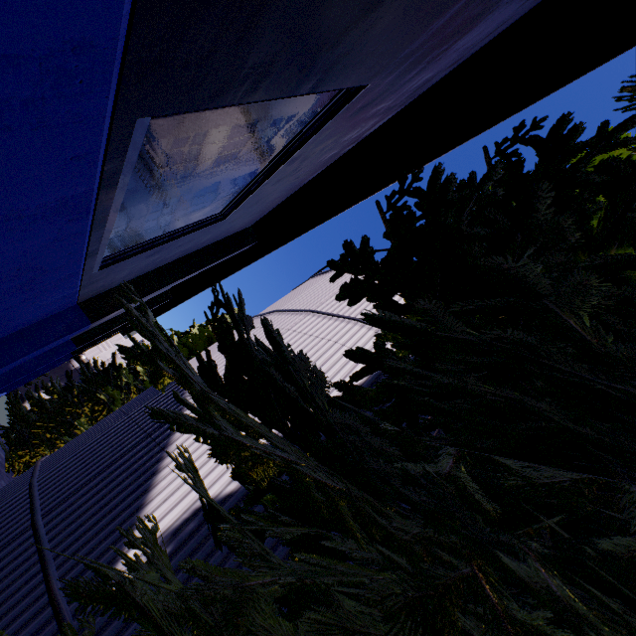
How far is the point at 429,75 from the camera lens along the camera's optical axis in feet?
14.3

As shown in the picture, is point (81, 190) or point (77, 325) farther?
point (77, 325)

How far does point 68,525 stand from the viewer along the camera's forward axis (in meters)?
4.45

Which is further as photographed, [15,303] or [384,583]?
[15,303]

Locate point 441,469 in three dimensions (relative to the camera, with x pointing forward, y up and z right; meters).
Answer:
(1.91, -0.91, 0.74)

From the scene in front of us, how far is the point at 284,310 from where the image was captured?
9.02 meters

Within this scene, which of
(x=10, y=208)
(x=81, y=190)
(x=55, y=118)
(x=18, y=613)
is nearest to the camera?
(x=55, y=118)

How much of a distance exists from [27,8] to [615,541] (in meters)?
3.26

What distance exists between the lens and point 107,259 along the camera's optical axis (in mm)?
5055

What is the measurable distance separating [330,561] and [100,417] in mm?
20090

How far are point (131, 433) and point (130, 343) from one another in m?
39.4

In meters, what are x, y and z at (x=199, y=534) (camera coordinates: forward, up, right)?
(4.00, -2.72, -1.49)

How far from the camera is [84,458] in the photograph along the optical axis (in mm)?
5781

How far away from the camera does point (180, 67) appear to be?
170 centimetres

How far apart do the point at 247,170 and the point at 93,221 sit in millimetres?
2271

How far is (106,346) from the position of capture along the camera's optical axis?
38.5 metres

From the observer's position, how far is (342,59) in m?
2.58

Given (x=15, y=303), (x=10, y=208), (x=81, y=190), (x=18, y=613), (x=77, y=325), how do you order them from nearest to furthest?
(x=10, y=208) → (x=81, y=190) → (x=18, y=613) → (x=15, y=303) → (x=77, y=325)

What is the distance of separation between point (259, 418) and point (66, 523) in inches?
172

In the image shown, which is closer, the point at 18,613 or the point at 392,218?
the point at 392,218

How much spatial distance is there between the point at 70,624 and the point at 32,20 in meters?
4.81

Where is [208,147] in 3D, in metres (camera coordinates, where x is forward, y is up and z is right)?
(3.18, 1.70, -1.10)

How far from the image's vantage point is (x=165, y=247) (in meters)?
6.12
